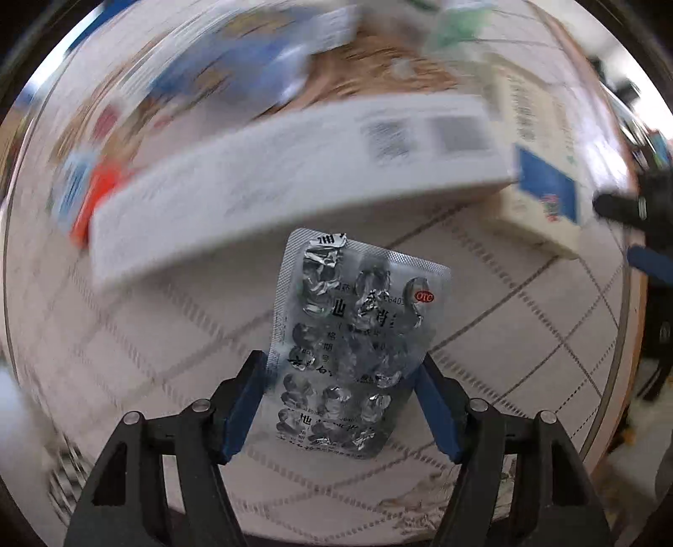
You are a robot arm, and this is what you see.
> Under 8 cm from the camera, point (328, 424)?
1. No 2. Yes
1
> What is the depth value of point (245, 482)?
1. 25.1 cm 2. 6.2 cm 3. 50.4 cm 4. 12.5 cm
4
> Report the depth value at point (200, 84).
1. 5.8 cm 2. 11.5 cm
2
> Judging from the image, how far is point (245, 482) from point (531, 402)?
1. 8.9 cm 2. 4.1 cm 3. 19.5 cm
3
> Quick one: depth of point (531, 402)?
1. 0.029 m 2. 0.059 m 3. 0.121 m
3
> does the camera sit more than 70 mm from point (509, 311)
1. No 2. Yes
2
